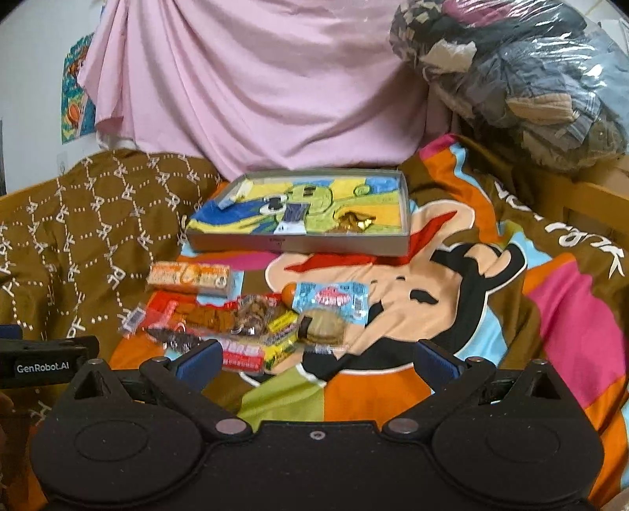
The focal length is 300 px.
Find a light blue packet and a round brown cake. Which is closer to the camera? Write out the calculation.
Light blue packet: at (332, 300), depth ≈ 34.7 cm
Round brown cake: at (324, 333), depth ≈ 28.1 cm
Compare the depths: 28.1 < 34.7
Closer to the camera: round brown cake
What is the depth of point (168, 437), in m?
0.05
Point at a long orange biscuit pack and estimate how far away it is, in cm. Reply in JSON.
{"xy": [190, 278], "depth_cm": 36.0}
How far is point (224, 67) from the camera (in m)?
0.56
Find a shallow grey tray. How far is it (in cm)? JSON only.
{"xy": [298, 244], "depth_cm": 41.0}
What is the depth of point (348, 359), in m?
0.25
